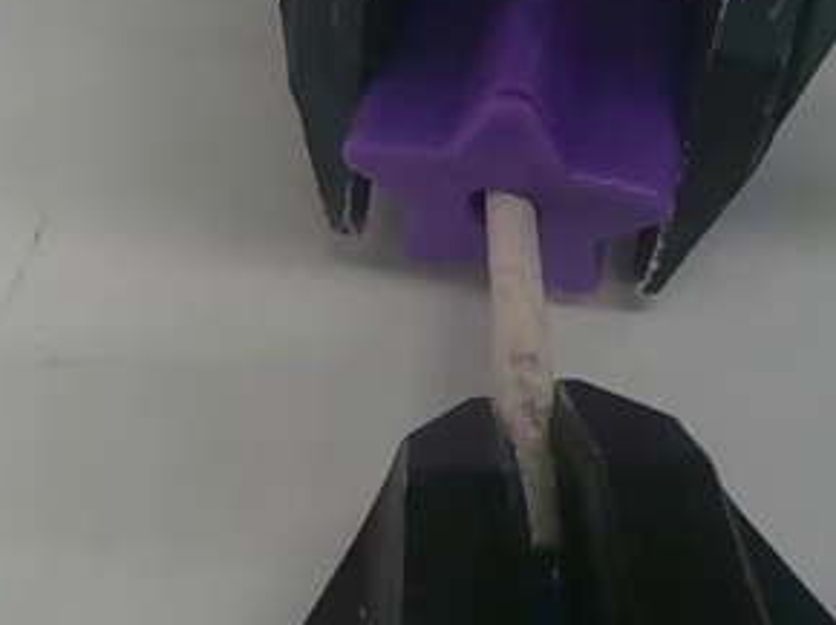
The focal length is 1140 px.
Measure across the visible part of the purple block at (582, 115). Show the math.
Real size ≈ 3.2 cm
Opposite edges: (402, 32), (681, 161)
Apparent size = sqrt((681 - 402)^2 + (161 - 32)^2) = 307 px
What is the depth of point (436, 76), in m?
0.114
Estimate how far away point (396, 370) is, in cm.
12.5
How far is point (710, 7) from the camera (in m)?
0.107
